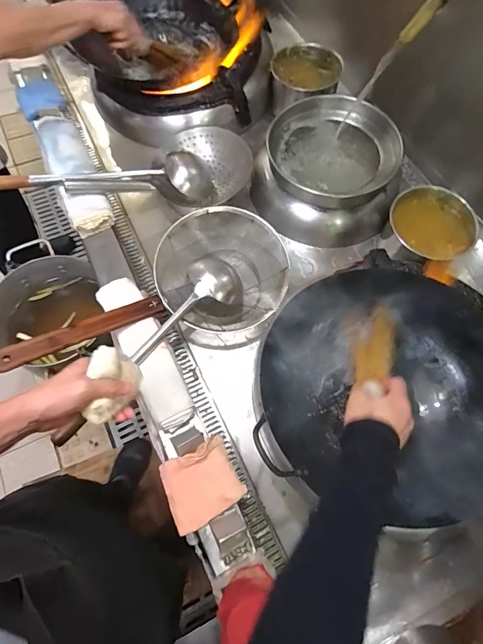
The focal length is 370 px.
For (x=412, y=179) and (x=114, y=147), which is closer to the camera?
(x=412, y=179)

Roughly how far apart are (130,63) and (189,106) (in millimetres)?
231

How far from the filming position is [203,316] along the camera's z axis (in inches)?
33.00

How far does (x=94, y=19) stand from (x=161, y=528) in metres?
1.401

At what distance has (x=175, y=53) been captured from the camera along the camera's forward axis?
103.5 centimetres

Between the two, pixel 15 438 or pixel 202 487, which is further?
pixel 202 487

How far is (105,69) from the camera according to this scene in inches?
41.38

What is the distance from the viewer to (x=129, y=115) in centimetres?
105.6

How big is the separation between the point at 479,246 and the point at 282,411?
70.6 centimetres

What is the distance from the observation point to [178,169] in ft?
2.989

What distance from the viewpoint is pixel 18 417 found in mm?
465

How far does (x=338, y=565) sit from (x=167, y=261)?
72.7cm

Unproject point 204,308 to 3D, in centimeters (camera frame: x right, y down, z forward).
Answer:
(-8.3, -3.0, 83.6)

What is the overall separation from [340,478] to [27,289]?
3.105ft

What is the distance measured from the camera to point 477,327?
2.181ft

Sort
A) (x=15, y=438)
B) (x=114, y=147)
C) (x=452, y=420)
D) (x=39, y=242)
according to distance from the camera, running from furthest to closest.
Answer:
1. (x=114, y=147)
2. (x=39, y=242)
3. (x=452, y=420)
4. (x=15, y=438)

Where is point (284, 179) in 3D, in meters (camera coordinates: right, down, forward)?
(0.102, -0.338, 0.886)

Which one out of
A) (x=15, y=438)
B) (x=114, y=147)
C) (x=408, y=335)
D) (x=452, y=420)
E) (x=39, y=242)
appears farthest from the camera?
(x=114, y=147)

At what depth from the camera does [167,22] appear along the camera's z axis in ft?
3.618

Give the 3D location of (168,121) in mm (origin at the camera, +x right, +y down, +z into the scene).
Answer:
(-196, -538, 1002)

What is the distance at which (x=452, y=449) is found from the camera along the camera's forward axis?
59.2cm

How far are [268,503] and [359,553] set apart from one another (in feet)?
1.152

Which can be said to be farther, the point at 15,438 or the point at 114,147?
the point at 114,147
